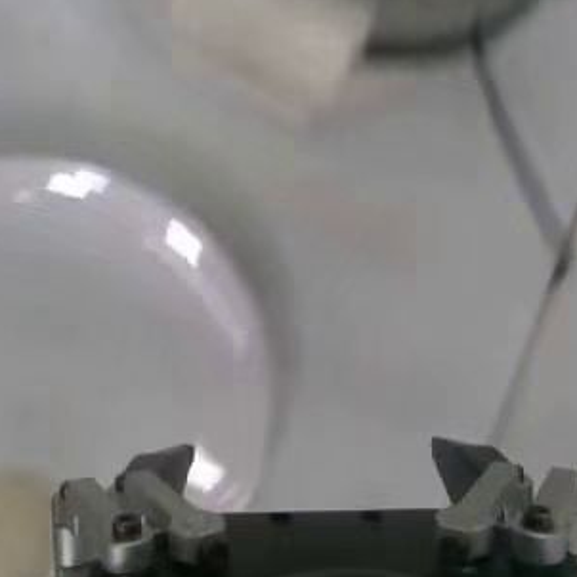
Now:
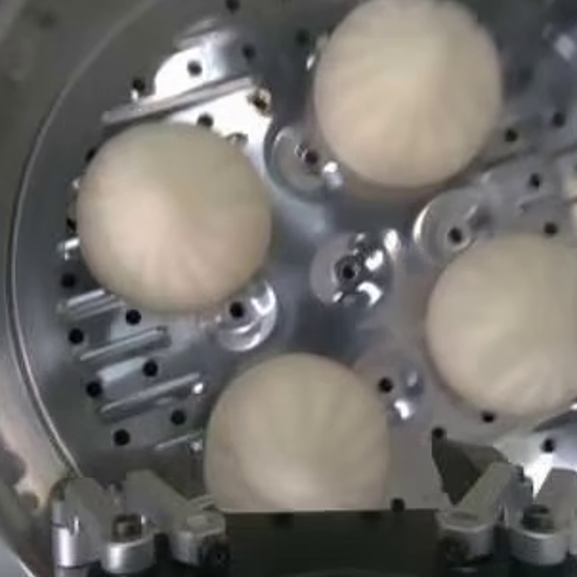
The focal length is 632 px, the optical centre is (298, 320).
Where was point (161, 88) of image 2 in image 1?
out of view
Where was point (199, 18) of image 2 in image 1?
out of view
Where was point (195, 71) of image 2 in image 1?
out of view
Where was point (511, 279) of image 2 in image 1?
out of view
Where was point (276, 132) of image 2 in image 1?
out of view
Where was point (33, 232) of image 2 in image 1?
out of view
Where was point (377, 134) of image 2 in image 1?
out of view
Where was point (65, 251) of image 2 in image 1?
out of view
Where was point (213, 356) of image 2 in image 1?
out of view
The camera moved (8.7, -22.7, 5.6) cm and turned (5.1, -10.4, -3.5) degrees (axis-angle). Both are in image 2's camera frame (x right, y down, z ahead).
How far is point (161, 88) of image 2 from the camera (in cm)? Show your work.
Same point in image 1: out of view, so can't triangulate
Depth by eye: about 26.7 cm
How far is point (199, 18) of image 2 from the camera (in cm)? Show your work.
Same point in image 1: out of view, so can't triangulate
Depth by eye: about 26.6 cm
